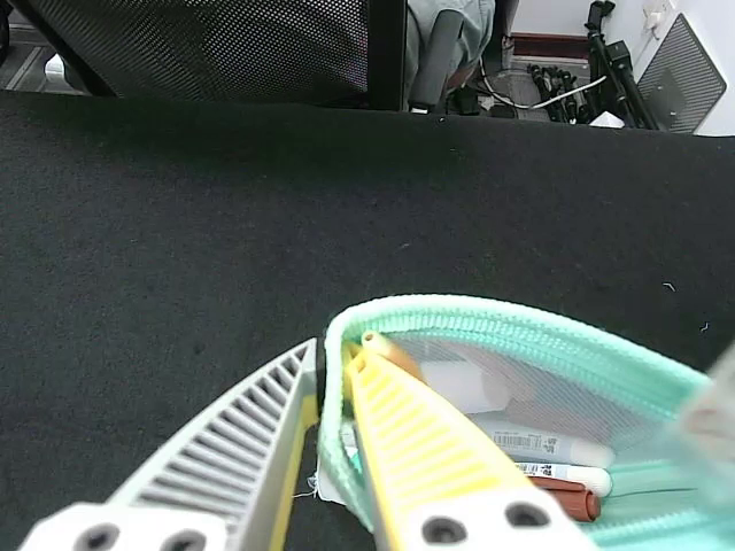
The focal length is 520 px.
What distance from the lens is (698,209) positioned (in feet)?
1.066

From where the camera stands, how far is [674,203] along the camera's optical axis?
326 mm

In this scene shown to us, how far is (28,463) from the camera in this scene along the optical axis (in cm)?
26.2

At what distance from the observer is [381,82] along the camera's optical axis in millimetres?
407

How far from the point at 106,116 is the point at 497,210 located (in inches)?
10.17

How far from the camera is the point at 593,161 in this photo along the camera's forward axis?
336 mm

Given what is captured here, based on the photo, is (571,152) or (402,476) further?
(571,152)

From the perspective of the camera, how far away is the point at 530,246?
1.028 feet

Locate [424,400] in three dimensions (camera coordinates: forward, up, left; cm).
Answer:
(10.7, -2.7, -1.4)

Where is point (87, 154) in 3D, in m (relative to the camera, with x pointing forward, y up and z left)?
(0.330, 0.072, 0.168)

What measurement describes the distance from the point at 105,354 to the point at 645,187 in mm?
336

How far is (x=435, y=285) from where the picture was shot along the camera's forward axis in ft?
0.993

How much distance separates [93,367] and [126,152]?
137 mm

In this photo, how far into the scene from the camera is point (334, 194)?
1.061 feet

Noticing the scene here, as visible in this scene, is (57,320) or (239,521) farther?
(57,320)

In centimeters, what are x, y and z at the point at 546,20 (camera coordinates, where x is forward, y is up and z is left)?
(112.3, 53.3, -40.8)

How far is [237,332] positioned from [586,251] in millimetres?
209

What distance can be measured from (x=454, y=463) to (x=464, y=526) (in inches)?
0.68

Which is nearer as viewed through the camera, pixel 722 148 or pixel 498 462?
pixel 498 462

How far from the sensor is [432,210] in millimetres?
321

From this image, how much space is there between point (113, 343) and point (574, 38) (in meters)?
1.175
